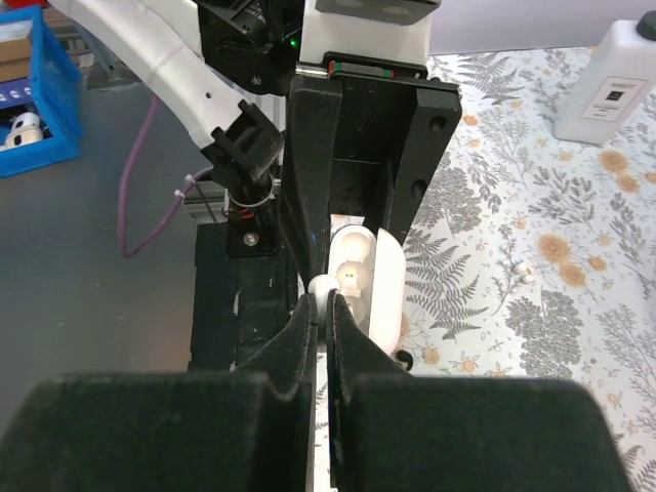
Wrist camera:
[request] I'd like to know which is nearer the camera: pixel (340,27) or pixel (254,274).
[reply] pixel (340,27)
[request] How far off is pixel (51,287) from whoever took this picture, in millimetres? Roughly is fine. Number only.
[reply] 533
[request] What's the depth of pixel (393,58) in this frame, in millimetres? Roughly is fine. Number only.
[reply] 185
